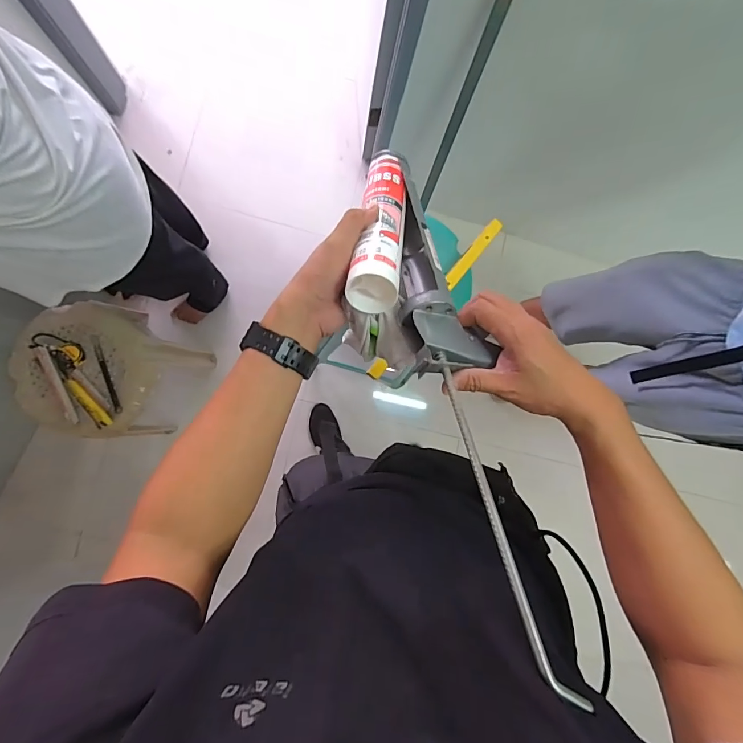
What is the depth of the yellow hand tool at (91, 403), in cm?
95.2
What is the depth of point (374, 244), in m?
0.401
